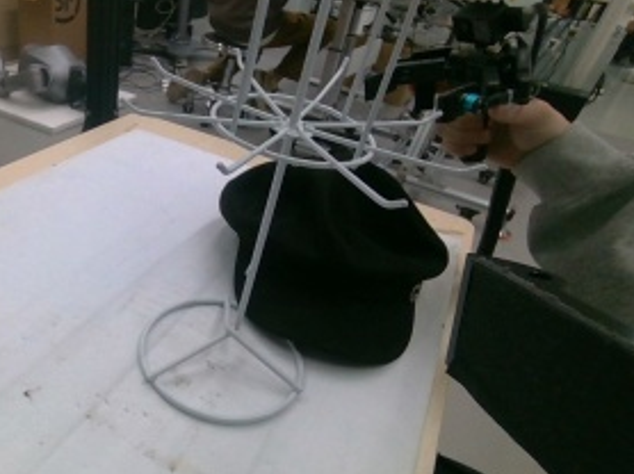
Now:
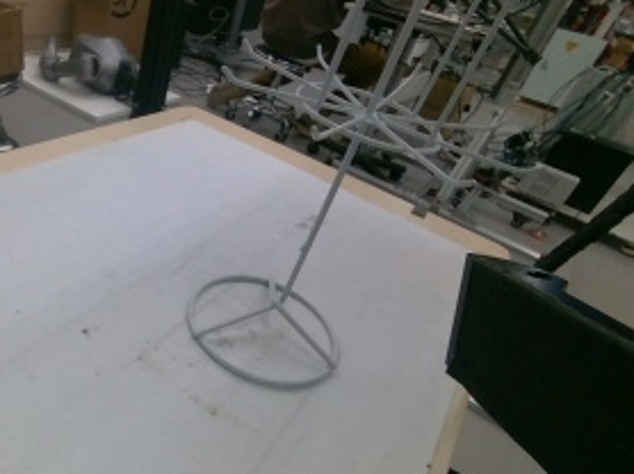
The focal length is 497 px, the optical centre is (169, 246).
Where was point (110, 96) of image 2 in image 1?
[65, 105]
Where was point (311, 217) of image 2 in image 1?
hidden
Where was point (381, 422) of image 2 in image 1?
[354, 446]
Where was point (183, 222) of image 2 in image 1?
[131, 247]
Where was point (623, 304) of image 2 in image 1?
hidden
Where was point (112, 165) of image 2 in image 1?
[53, 193]
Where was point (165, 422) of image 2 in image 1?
out of view
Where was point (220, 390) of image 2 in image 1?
[177, 439]
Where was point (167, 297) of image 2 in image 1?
[116, 338]
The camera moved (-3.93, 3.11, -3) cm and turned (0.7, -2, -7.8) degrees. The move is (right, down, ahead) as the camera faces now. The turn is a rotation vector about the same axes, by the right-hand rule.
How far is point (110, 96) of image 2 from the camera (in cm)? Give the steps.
Same point in image 1: (65, 105)
Lens distortion: small
Corrected for the turn = (65, 105) rotated by (-0.7, 2, 7.8) degrees = (103, 101)
Parallax in x = 103 − 110 = -7 px, too small to triangulate
Estimated depth ≈ 259.6 cm
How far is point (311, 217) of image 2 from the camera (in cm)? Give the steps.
Same point in image 1: hidden, so can't triangulate
Estimated depth ≈ 64.2 cm
